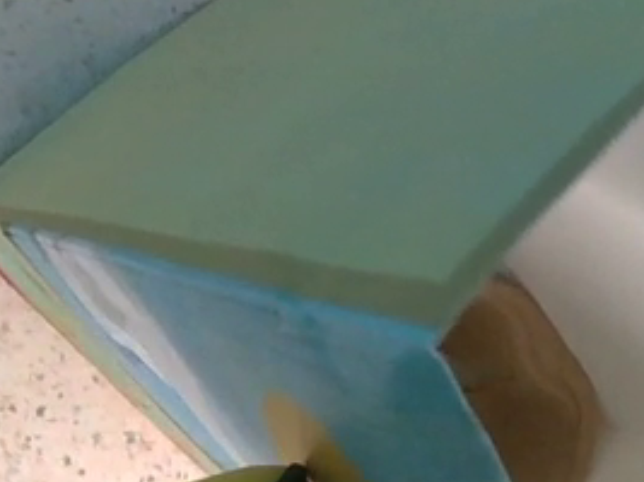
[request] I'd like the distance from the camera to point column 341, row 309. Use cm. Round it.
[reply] 7
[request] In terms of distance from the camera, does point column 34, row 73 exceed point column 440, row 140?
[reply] yes
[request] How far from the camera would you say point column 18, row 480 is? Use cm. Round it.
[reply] 32
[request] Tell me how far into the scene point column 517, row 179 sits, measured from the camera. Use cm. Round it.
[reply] 7
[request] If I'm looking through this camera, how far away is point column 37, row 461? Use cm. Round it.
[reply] 32
